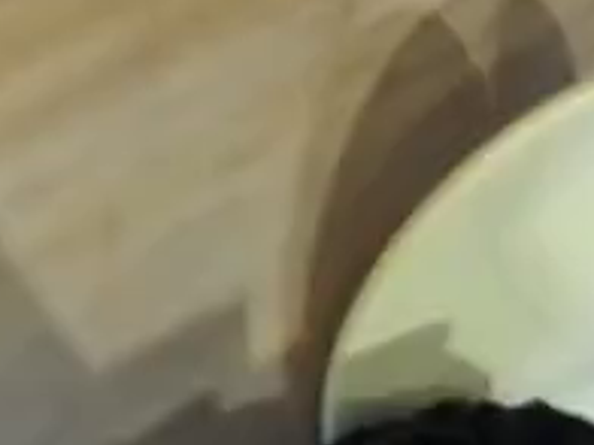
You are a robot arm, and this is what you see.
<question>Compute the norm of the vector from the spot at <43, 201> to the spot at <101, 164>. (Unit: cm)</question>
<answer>1cm</answer>
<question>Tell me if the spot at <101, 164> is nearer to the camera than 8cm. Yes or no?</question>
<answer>No</answer>
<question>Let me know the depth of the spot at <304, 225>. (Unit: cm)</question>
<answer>18cm</answer>
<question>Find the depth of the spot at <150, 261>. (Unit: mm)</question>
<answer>151mm</answer>
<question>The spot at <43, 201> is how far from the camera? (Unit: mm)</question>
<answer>134mm</answer>
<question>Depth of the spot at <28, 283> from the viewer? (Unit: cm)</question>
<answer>14cm</answer>
